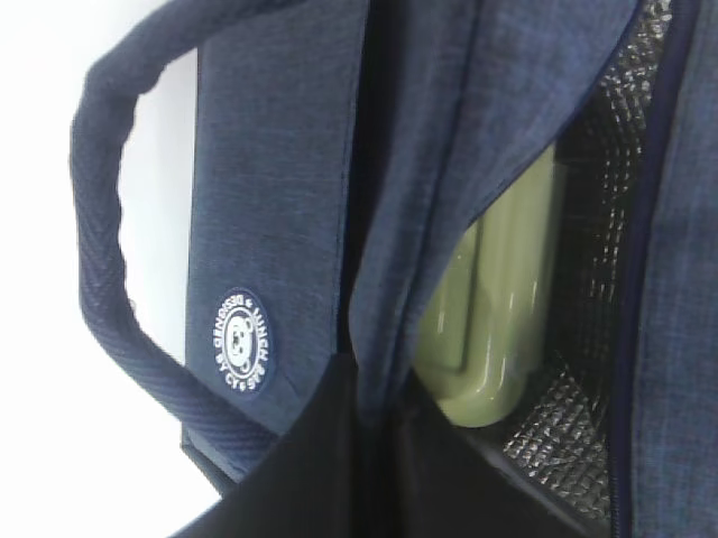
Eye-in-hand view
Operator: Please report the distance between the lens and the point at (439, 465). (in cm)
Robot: That's 7.7cm.
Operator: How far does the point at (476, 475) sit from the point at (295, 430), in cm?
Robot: Approximately 2.8cm.
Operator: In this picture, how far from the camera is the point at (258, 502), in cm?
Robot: Close to 6.7cm.
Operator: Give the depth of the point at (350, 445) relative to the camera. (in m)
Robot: Looks like 0.083m.
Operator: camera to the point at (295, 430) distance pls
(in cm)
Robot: The camera is 8.7cm from the point at (295, 430).
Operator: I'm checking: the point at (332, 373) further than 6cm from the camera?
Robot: Yes.
